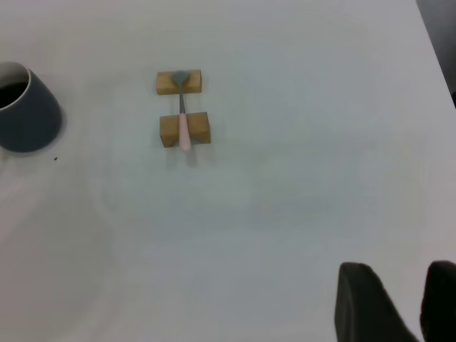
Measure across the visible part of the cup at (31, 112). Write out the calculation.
Physical span ~ 10.7 cm
Edge pixels: (31, 70), (31, 152)
Span in the image = 152 - 70 = 82 px
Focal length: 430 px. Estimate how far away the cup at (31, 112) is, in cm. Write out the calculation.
Depth = focal length * physical span / span in the image = 430 * 10.7 / 82 = 56.1 cm
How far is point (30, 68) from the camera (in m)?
0.655
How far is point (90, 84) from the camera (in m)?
0.634
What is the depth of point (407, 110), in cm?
58.7
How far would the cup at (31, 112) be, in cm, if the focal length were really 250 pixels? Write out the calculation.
Depth = focal length * physical span / span in the image = 250 * 10.7 / 82 = 32.6 cm
